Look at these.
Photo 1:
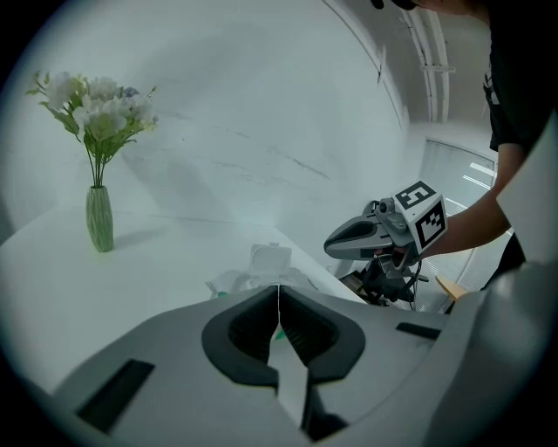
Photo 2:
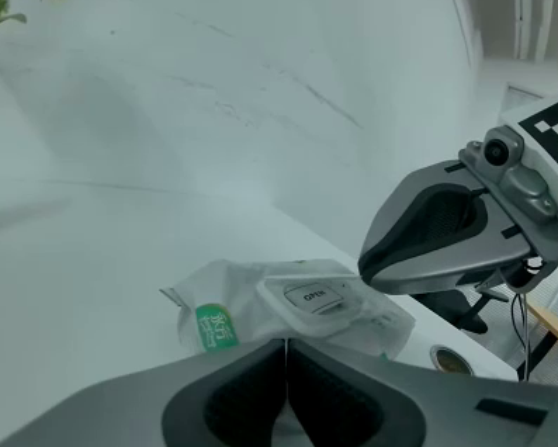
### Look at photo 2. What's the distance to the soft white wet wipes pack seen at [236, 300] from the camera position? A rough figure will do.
It's about 0.13 metres away.

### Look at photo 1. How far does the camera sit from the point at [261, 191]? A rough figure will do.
0.55 metres from the camera.

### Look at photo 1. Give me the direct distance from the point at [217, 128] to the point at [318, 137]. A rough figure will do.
Somewhere around 0.49 metres.

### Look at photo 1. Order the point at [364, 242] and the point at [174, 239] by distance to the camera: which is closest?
Pretty sure it's the point at [364, 242].

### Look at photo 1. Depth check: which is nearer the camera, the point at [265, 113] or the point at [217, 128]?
It's the point at [217, 128].

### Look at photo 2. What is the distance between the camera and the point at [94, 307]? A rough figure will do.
Close to 0.13 metres.

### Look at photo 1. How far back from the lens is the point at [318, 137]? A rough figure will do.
The depth is 0.60 metres.

